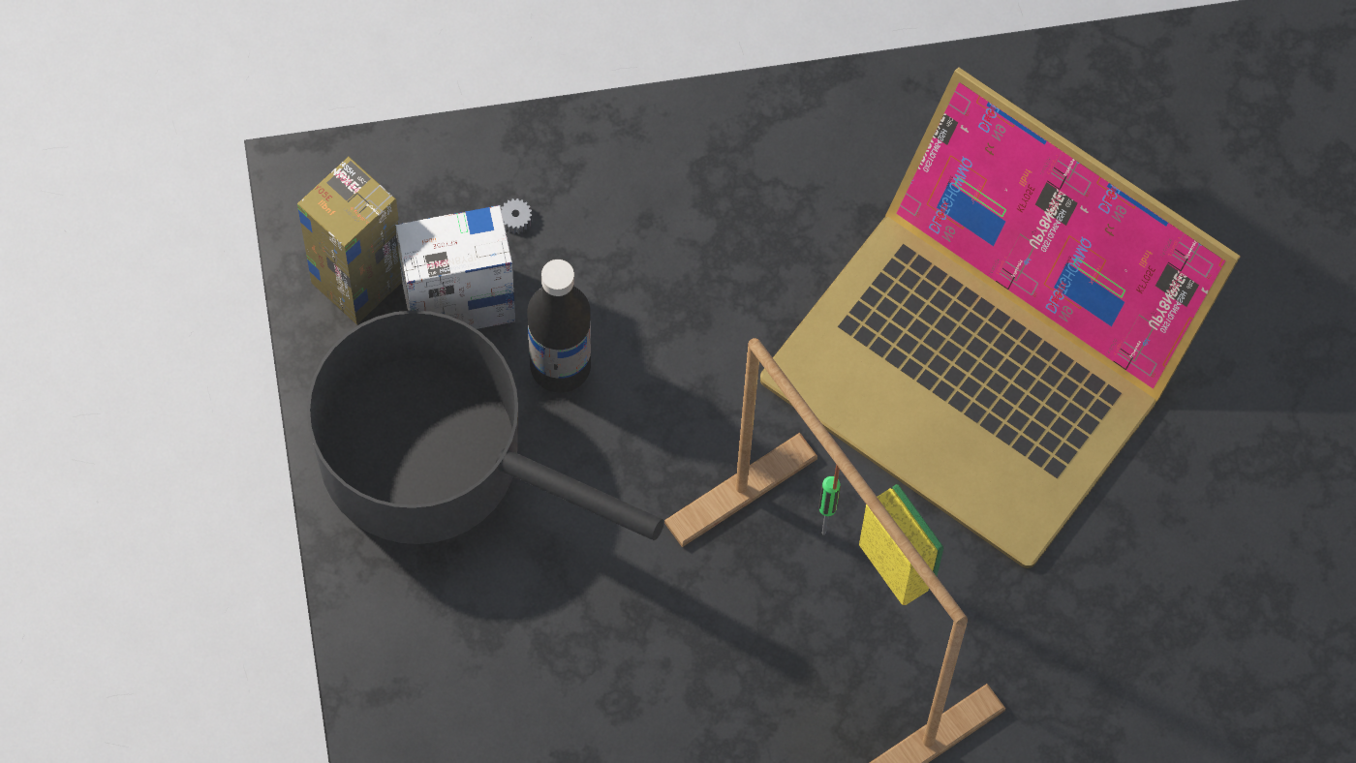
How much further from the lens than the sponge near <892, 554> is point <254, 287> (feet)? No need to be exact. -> 5 feet.
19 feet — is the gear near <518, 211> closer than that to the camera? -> Yes.
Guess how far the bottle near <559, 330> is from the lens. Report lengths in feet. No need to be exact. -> 13 feet.
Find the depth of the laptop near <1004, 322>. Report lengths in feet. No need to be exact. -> 13 feet.
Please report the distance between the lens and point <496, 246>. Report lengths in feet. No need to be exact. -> 13 feet.
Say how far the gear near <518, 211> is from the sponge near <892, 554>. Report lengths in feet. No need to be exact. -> 2 feet.
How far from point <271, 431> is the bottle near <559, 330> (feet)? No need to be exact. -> 4 feet.
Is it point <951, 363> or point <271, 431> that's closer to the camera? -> Point <951, 363>.
